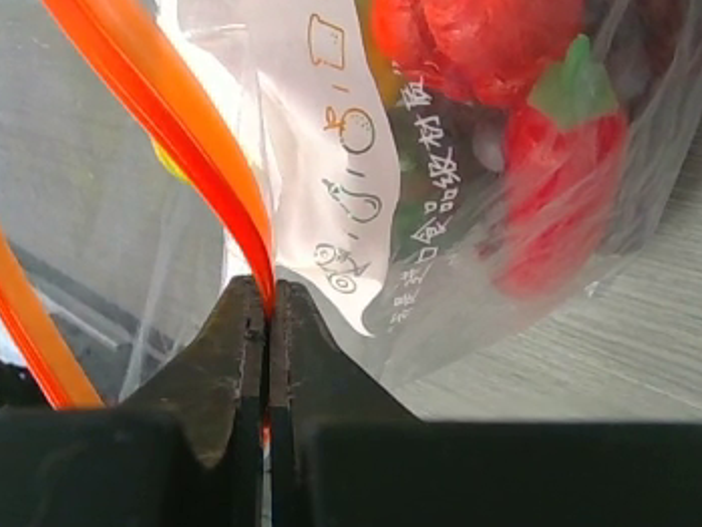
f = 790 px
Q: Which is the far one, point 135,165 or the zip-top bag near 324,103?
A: Point 135,165.
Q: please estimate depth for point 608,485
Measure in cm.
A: 3.5 cm.
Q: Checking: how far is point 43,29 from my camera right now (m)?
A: 0.626 m.
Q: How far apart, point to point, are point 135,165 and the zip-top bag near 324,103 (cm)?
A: 43.9 cm.
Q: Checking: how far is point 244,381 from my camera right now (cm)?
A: 9.4 cm.
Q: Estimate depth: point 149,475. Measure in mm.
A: 38 mm.
